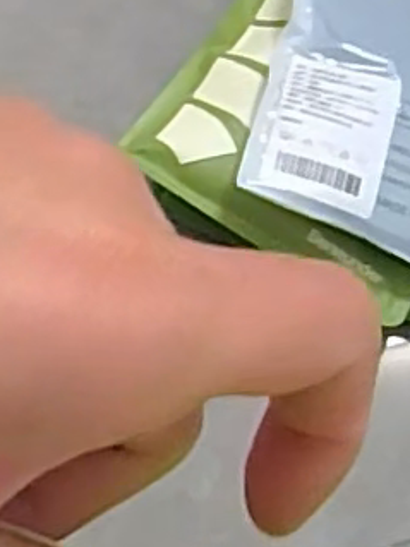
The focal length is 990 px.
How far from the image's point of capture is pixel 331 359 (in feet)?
0.45

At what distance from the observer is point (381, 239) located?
0.42 m

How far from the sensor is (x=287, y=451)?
0.15 m

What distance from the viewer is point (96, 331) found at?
4.52 inches

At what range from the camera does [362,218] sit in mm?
417

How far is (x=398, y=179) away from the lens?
0.43 m

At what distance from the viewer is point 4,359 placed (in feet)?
0.37
